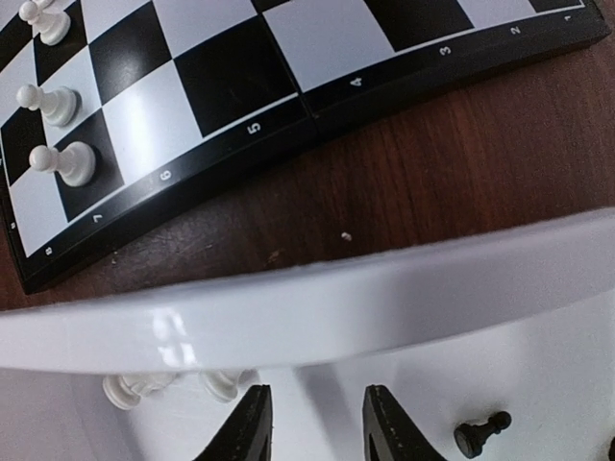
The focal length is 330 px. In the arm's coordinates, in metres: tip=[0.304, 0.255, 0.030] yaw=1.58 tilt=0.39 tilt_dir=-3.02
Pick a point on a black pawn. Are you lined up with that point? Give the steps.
Black pawn: pixel (471, 437)
Spot straight below the gripper: (319, 378)
Offset right in the image ≈ 0.060 m
Offset up in the image ≈ -0.029 m
Image right, in the arm's axes = (cos(yaw), sin(yaw)) = (cos(1.58), sin(1.58)) = (-0.009, 1.000)
Image up, in the arm's axes = (-sin(yaw), cos(yaw)) = (-1.000, -0.009)
Move = offset right · image right + offset up · image up = 0.060 · (-0.009, 1.000) + (-0.029) · (-1.000, -0.009) = (0.028, 0.060) m
Goal = tip + move = (0.304, 0.255) + (0.028, 0.060) = (0.332, 0.315) m
Distance to move = √(0.028² + 0.060²) = 0.066 m
Lined up (within 0.02 m)? 0.066 ≥ 0.02, so no
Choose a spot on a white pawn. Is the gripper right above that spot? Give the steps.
White pawn: pixel (75, 162)
Spot straight below the gripper: (319, 378)
Offset right in the image ≈ -0.079 m
Offset up in the image ≈ 0.078 m
Image right, in the arm's axes = (cos(yaw), sin(yaw)) = (cos(1.58), sin(1.58)) = (-0.009, 1.000)
Image up, in the arm's axes = (-sin(yaw), cos(yaw)) = (-1.000, -0.009)
Move = offset right · image right + offset up · image up = -0.079 · (-0.009, 1.000) + 0.078 · (-1.000, -0.009) = (-0.077, -0.080) m
Goal = tip + move = (0.304, 0.255) + (-0.077, -0.080) = (0.227, 0.175) m
Distance to move = √((-0.077)² + (-0.080)²) = 0.111 m
Lined up (within 0.02 m)? 0.111 ≥ 0.02, so no
